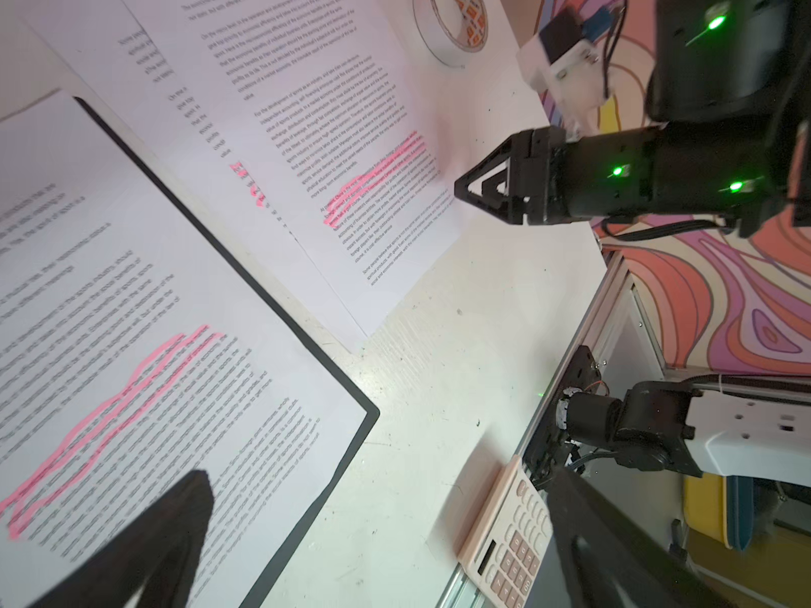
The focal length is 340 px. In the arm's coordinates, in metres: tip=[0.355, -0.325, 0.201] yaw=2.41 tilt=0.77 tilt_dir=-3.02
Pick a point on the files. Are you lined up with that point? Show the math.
Files: at (96, 315)
Where the gripper would land if it went straight down: (235, 394)
Offset right in the image ≈ -0.082 m
Offset up in the image ≈ 0.053 m
Image right, in the arm's axes = (cos(yaw), sin(yaw)) = (cos(2.41), sin(2.41)) = (-0.744, 0.668)
Image up, in the arm's axes = (-sin(yaw), cos(yaw)) = (-0.668, -0.744)
Move = offset right × image right + offset up × image up = -0.082 × (-0.744, 0.668) + 0.053 × (-0.668, -0.744) = (0.026, -0.094) m
New position = tip + move = (0.355, -0.325) + (0.026, -0.094) = (0.381, -0.419) m
Distance to move = √(0.026² + (-0.094)²) = 0.098 m
Lined up (within 0.02 m)? 0.098 ≥ 0.02, so no
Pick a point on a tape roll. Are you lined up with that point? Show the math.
Tape roll: at (448, 31)
Where the gripper would land if it went straight down: (235, 394)
Offset right in the image ≈ 0.193 m
Offset up in the image ≈ 0.332 m
Image right, in the arm's axes = (cos(yaw), sin(yaw)) = (cos(2.41), sin(2.41)) = (-0.744, 0.668)
Image up, in the arm's axes = (-sin(yaw), cos(yaw)) = (-0.668, -0.744)
Move = offset right × image right + offset up × image up = 0.193 × (-0.744, 0.668) + 0.332 × (-0.668, -0.744) = (-0.365, -0.118) m
New position = tip + move = (0.355, -0.325) + (-0.365, -0.118) = (-0.010, -0.443) m
Distance to move = √((-0.365)² + (-0.118)²) = 0.384 m
Lined up (within 0.02 m)? 0.384 ≥ 0.02, so no
